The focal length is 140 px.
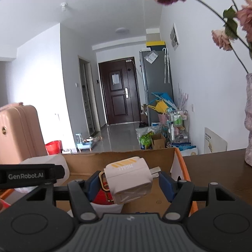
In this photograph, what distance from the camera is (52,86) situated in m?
2.48

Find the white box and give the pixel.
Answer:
(43, 162)

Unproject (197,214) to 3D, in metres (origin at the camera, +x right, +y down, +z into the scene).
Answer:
(0.032, 0.039, 0.050)

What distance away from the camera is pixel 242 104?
0.60 m

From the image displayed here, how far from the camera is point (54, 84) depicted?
8.097 ft

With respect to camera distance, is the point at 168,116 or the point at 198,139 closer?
the point at 198,139

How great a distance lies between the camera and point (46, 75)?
244.0 cm

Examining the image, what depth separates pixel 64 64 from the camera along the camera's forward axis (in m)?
2.51

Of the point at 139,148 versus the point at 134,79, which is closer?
the point at 139,148

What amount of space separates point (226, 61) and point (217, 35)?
23.17 inches

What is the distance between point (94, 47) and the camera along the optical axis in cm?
406.5

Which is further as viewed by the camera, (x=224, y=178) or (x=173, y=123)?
(x=173, y=123)

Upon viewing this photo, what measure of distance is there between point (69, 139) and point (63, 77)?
3.972 feet

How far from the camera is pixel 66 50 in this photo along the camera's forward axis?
2525 mm

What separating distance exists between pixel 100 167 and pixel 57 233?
0.33 meters

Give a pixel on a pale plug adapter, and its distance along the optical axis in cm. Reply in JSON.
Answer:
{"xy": [129, 182], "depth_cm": 11.7}

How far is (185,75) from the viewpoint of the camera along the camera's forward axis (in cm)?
167.0

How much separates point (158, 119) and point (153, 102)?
36.4cm

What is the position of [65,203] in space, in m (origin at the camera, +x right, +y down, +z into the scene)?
(-0.134, 0.164, 0.259)
